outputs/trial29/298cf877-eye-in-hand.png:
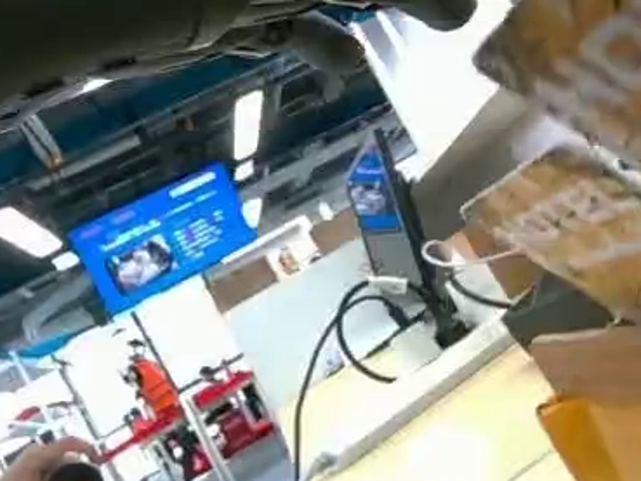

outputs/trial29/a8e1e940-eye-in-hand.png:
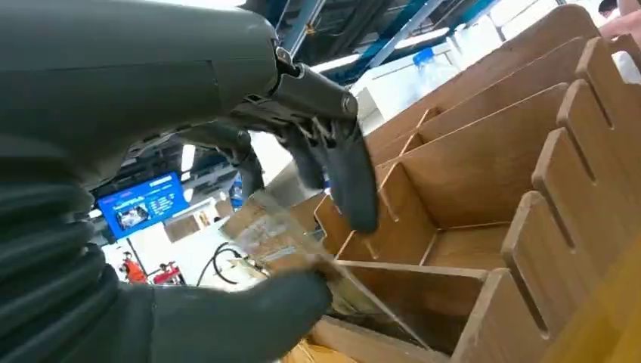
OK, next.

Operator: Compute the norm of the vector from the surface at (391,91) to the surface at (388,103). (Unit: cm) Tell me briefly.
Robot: About 2.3 cm, straight-line.
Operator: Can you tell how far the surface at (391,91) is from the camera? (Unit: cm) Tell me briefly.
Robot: I'd say 52.9 cm.
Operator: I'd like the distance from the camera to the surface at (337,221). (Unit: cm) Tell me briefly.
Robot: About 30.2 cm.
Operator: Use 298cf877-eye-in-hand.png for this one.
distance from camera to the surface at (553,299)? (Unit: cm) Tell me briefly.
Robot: Looks like 46.2 cm.
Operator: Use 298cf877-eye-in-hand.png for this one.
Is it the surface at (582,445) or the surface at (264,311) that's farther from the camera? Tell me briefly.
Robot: The more distant is the surface at (264,311).
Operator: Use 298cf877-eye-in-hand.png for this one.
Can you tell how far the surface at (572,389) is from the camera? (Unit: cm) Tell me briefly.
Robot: Roughly 18.4 cm.
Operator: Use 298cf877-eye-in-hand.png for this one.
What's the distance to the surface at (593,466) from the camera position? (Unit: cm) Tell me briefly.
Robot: Roughly 18.9 cm.
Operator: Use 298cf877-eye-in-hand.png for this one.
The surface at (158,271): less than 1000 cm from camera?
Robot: Yes.
